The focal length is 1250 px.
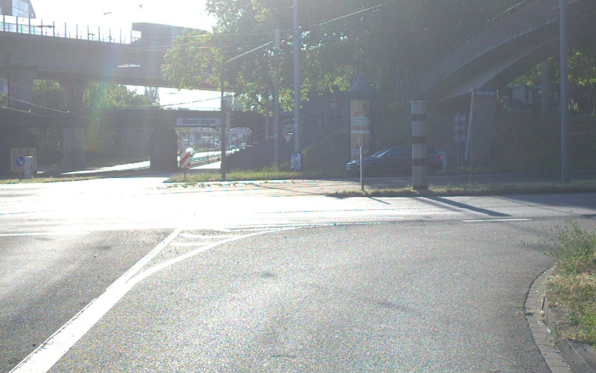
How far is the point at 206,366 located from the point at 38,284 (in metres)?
5.36

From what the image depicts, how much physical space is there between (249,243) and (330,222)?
4.61 metres

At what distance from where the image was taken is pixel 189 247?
716 inches

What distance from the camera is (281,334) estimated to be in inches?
394

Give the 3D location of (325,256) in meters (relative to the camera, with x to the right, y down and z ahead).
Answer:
(0.37, 0.93, 16.77)

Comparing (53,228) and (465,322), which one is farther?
(53,228)

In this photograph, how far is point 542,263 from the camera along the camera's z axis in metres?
16.1

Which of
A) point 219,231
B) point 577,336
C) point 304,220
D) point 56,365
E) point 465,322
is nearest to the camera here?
point 56,365

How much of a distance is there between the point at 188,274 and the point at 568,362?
642 centimetres

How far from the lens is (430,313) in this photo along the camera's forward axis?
11319mm

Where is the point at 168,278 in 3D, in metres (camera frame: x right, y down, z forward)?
(-1.46, 1.03, 14.02)

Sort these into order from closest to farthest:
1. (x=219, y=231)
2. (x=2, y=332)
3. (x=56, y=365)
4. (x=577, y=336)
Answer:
(x=56, y=365)
(x=577, y=336)
(x=2, y=332)
(x=219, y=231)

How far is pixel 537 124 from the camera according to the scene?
7754 centimetres

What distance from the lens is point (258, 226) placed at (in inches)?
870

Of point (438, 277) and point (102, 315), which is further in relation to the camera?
point (438, 277)

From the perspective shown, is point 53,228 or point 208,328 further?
point 53,228

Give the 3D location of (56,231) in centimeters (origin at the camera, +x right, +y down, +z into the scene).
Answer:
(-413, 77, 2138)

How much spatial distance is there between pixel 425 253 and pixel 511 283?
11.0ft

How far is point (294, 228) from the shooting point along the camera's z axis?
21.7 metres

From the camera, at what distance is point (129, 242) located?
18805 millimetres

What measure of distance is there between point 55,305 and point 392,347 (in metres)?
3.74

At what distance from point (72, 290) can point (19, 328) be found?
2.61m

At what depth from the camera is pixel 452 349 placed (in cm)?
938
